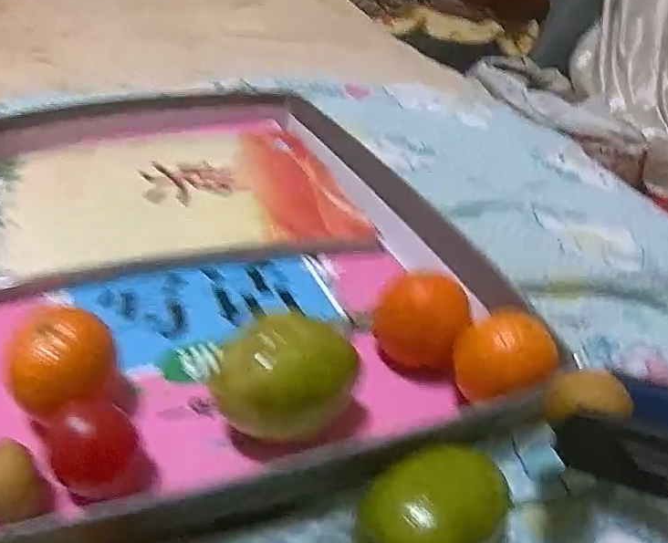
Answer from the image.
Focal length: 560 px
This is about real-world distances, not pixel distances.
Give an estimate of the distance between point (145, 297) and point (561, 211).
About 29.9 cm.
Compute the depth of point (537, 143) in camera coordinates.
About 52.6 cm.
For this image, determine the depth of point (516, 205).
About 37.5 cm.
